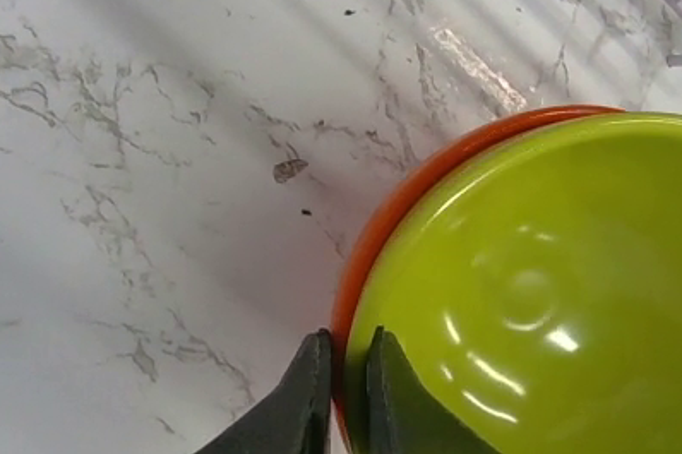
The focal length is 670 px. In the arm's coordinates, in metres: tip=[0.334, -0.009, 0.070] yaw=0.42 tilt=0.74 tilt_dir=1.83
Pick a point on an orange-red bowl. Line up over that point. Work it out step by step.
Orange-red bowl: at (353, 280)
Where the gripper would land: (353, 348)
Error right in the image ≈ -0.001 m
Error up in the image ≈ 0.016 m
Image right, in the arm's axes = (cos(yaw), sin(yaw)) = (cos(0.42), sin(0.42)) = (0.913, 0.408)
Image up, in the arm's axes = (-sin(yaw), cos(yaw)) = (-0.408, 0.913)
Move = error right · image right + error up · image up = -0.001 · (0.913, 0.408) + 0.016 · (-0.408, 0.913) = (-0.007, 0.014) m
Goal = tip + move = (0.334, -0.009) + (-0.007, 0.014) = (0.327, 0.005) m
Length of the move = √((-0.007)² + 0.014²) = 0.016 m
Lined up before moving (within 0.02 m)? 0.016 < 0.02, so yes
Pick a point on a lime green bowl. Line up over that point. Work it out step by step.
Lime green bowl: at (609, 297)
Where the gripper would land: (353, 348)
Error right in the image ≈ 0.067 m
Error up in the image ≈ 0.007 m
Image right, in the arm's axes = (cos(yaw), sin(yaw)) = (cos(0.42), sin(0.42)) = (0.913, 0.408)
Image up, in the arm's axes = (-sin(yaw), cos(yaw)) = (-0.408, 0.913)
Move = error right · image right + error up · image up = 0.067 · (0.913, 0.408) + 0.007 · (-0.408, 0.913) = (0.058, 0.034) m
Goal = tip + move = (0.334, -0.009) + (0.058, 0.034) = (0.392, 0.025) m
Length of the move = √(0.058² + 0.034²) = 0.067 m
Lined up before moving (within 0.02 m)? 0.067 ≥ 0.02, so no
